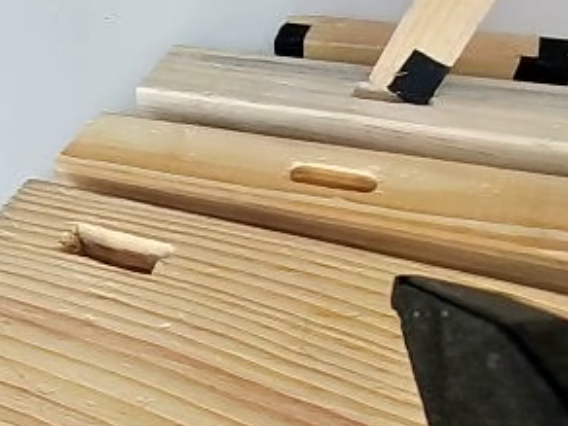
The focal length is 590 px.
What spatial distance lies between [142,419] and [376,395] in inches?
2.39

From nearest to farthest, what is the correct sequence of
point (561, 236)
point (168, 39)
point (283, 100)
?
point (561, 236), point (283, 100), point (168, 39)

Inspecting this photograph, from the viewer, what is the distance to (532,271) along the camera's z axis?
0.196m

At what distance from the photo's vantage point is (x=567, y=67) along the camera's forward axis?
289 millimetres

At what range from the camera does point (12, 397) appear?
149mm

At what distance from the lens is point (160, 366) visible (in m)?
0.158

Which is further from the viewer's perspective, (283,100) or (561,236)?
(283,100)

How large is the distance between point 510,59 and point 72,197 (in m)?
0.206

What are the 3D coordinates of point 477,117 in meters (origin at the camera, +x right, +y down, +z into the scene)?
(0.071, -0.035, 0.244)

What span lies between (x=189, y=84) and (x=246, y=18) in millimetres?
95

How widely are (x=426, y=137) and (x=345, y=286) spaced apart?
0.087m

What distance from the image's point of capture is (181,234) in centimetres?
19.2

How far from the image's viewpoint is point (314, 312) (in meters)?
0.173

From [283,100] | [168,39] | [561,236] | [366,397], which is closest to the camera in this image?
[366,397]

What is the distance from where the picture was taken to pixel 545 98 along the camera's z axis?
0.253 meters

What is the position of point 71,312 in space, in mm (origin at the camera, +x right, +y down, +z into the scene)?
(-64, 30, 169)

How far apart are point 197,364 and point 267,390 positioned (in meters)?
0.020

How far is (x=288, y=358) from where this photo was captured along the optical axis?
0.533 ft

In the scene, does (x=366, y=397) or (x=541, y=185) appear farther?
(x=541, y=185)

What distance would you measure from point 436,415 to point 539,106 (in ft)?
0.623

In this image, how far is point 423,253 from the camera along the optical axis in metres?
0.200

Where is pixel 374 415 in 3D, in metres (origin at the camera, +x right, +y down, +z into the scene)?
(0.022, 0.051, 0.153)
